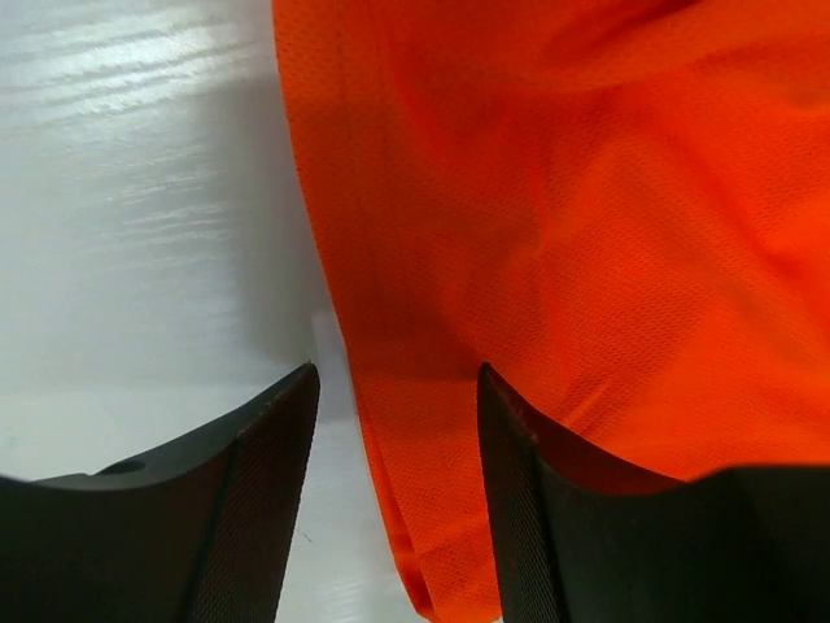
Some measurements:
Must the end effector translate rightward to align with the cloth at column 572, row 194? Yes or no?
yes
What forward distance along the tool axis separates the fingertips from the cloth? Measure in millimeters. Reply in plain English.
26 millimeters from the fingertips.
